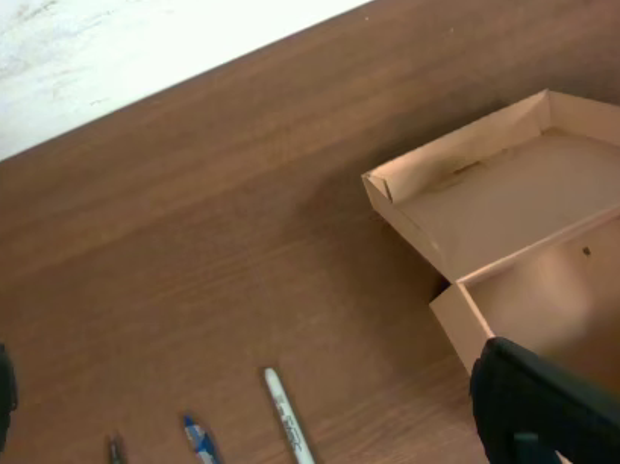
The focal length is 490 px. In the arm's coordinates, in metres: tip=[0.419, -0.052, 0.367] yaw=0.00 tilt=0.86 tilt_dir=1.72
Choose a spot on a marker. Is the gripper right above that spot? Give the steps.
Marker: at (288, 420)
Where the gripper would land: (317, 389)
Offset right in the image ≈ -0.026 m
Offset up in the image ≈ -0.025 m
Image right, in the arm's axes = (cos(yaw), sin(yaw)) = (cos(0.00), sin(0.00)) = (1.000, 0.000)
Image up, in the arm's axes = (-sin(yaw), cos(yaw)) = (0.000, 1.000)
Move = offset right × image right + offset up × image up = -0.026 × (1.000, 0.000) + (-0.025) × (0.000, 1.000) = (-0.026, -0.025) m
Target = tip + move = (0.419, -0.052) + (-0.026, -0.025) = (0.393, -0.077) m
Distance to move = √((-0.026)² + (-0.025)²) = 0.036 m
Lined up (within 0.02 m)? 0.036 ≥ 0.02, so no
